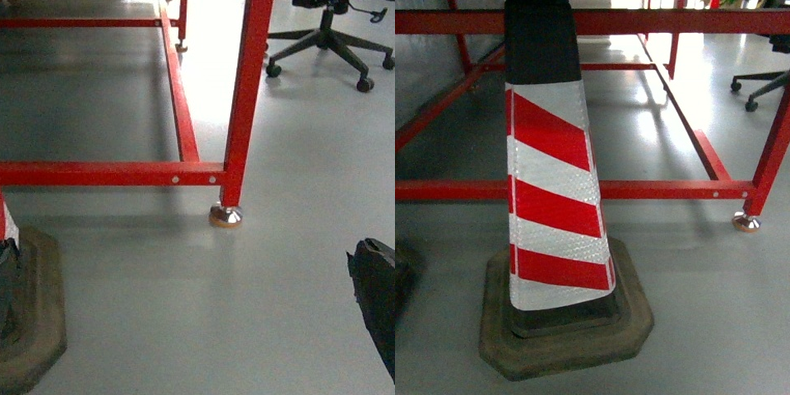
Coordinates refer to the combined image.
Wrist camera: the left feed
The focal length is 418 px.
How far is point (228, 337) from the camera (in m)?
0.73
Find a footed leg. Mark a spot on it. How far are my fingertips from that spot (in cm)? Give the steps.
Where the fingertips would meet: pixel (180, 251), depth ≈ 10.1 cm
Footed leg: pixel (225, 214), depth ≈ 95.3 cm
Forward = object depth − fingertip depth = 95.3 − 10.1 = 85.2 cm
Right of the fingertips ≈ 17.8 cm
Down from the fingertips ≈ 10.8 cm
Total distance = √(forward² + right² + down²) = √(85.2² + 17.8² + 10.8²) = 87.7 cm
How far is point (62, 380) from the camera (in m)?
0.65
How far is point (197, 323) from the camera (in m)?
0.75
